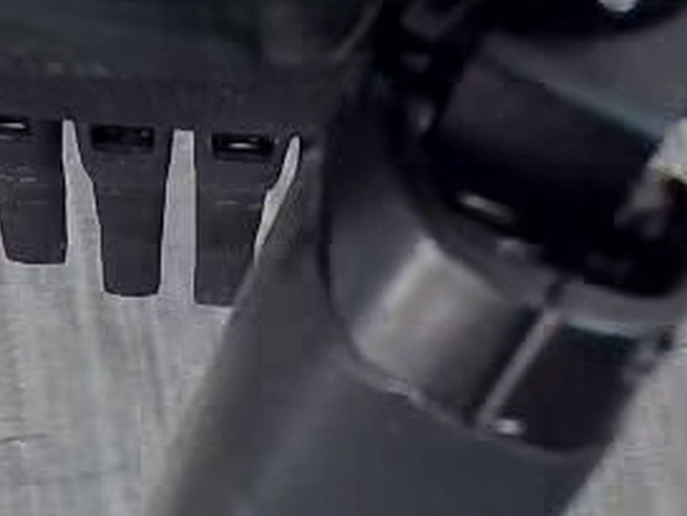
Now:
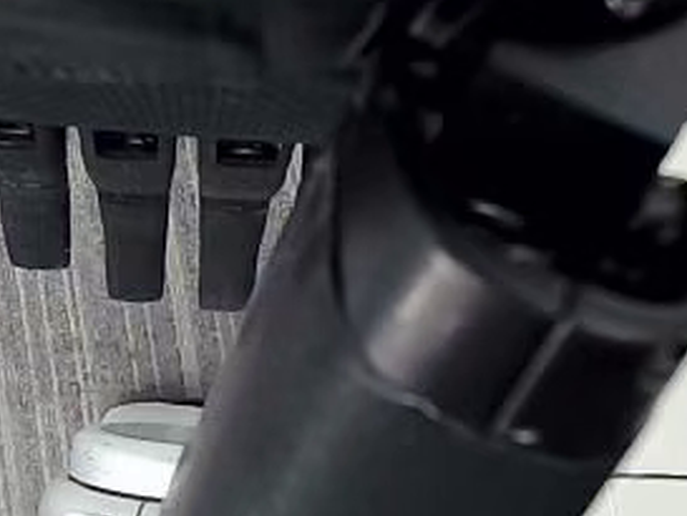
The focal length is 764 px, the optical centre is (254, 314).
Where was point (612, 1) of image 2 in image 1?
on the gripper
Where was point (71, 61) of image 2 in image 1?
on the gripper
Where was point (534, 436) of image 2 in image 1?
on the gripper
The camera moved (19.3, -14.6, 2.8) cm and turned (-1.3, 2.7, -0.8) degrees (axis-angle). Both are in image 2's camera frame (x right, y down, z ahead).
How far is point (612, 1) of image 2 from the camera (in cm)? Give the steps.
In image 1: it moves with the camera, so can't triangulate
Depth by eye ~ 5.5 cm
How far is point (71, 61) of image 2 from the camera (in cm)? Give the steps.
In image 1: it moves with the camera, so can't triangulate
Depth by eye ~ 5.5 cm
